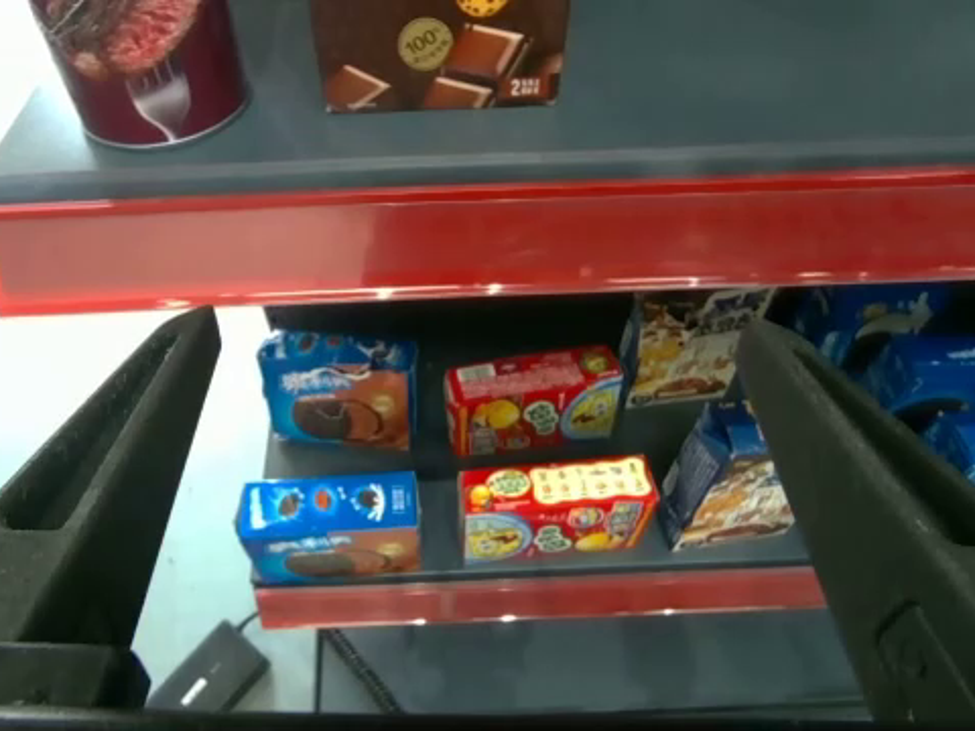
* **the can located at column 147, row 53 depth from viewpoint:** 22.6 cm.
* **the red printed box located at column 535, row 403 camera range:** 58.1 cm.
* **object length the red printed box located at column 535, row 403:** 15.2 cm.
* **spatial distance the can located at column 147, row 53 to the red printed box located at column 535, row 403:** 42.5 cm.
